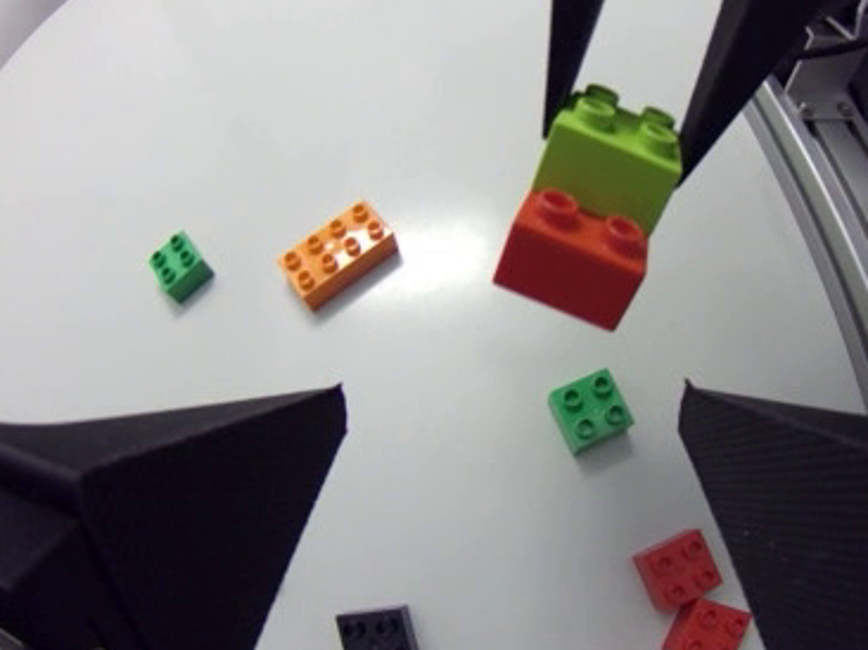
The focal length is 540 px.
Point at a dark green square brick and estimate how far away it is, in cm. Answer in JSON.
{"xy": [589, 406], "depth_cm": 24.8}
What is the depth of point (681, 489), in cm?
24.5
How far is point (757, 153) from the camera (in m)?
0.355
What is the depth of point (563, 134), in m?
0.118
